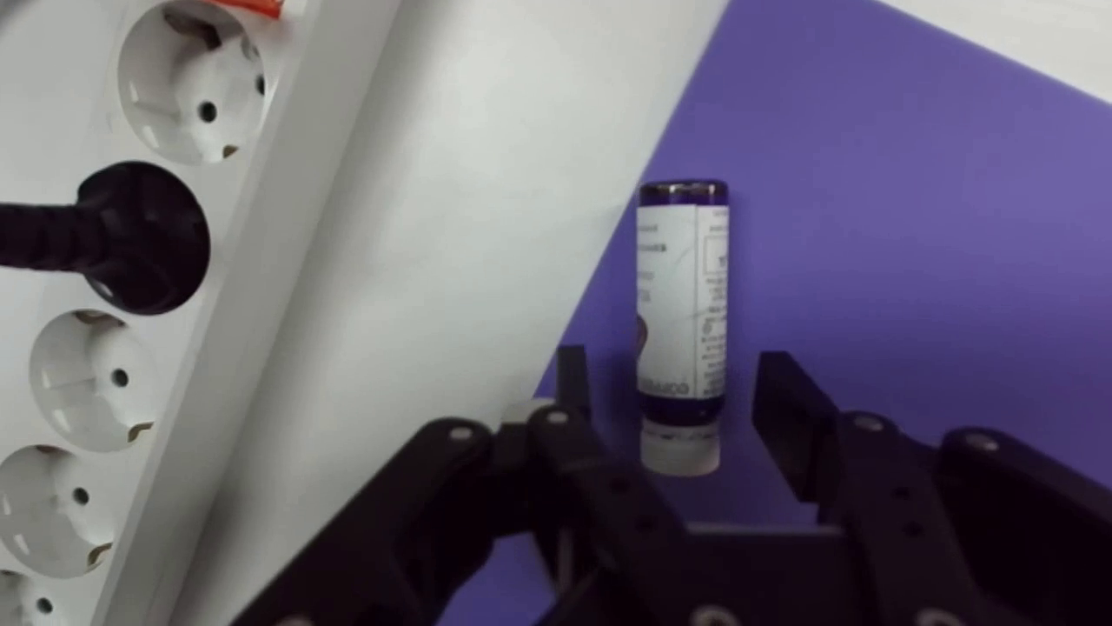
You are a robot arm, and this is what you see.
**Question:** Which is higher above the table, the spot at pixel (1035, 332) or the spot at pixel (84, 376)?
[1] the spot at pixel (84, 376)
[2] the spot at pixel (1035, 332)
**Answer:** 1

